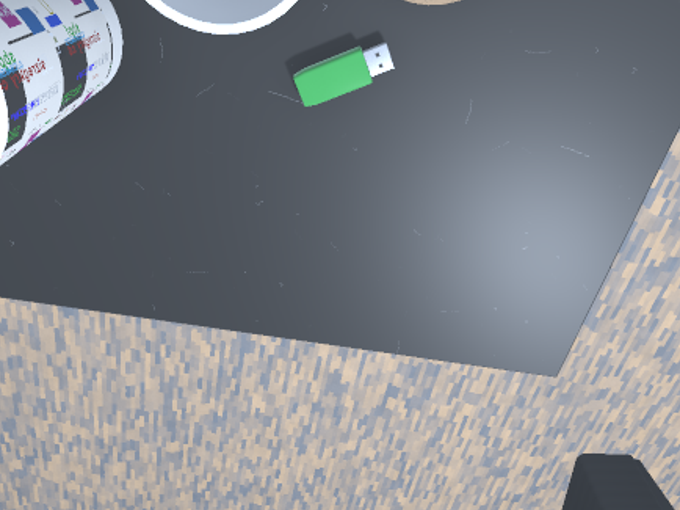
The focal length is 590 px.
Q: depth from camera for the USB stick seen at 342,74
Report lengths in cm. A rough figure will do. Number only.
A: 29
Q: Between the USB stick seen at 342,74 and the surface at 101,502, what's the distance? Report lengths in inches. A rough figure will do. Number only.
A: 70
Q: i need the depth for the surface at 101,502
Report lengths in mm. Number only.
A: 1697
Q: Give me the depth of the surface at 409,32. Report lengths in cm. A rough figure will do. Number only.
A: 29
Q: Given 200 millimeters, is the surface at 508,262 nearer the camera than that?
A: nope
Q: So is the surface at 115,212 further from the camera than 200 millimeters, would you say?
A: yep
